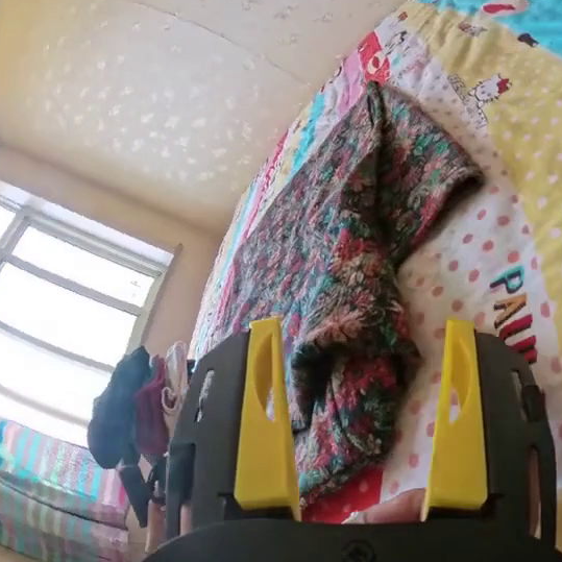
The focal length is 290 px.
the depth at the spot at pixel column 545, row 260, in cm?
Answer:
12 cm or so.
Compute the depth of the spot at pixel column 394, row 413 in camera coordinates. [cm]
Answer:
Depth: 17 cm.
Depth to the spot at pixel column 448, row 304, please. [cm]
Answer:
Depth: 17 cm.
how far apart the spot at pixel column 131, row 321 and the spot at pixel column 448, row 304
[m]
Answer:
Somewhere around 2.26 m.
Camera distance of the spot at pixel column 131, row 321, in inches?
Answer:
Somewhere near 81 in.
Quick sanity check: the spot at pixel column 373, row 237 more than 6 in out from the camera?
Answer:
yes
